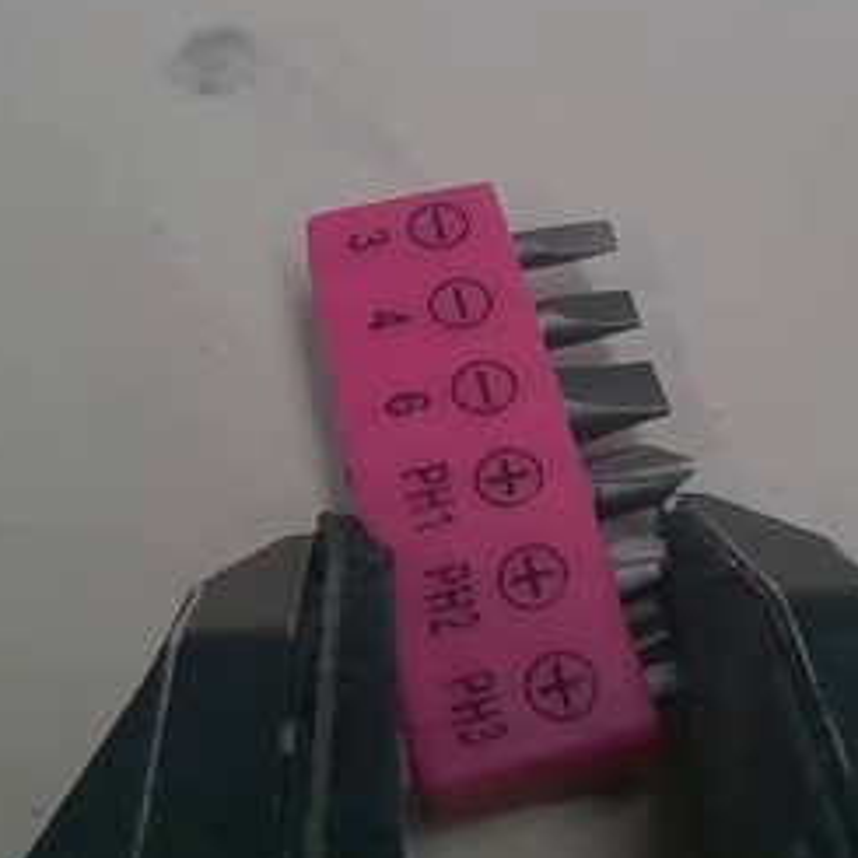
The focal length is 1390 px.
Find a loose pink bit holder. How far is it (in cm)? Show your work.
Pixel: (488, 495)
Edge pixels: (413, 192), (543, 791)
Span in the image = sqrt((543 - 413)**2 + (791 - 192)**2) = 613 px
True span ~ 4.6 cm
Depth = focal length * true span / span in the image = 1390 * 4.6 / 613 = 10.4 cm
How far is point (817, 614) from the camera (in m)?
0.074
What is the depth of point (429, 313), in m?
0.104
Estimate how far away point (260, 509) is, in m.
0.107
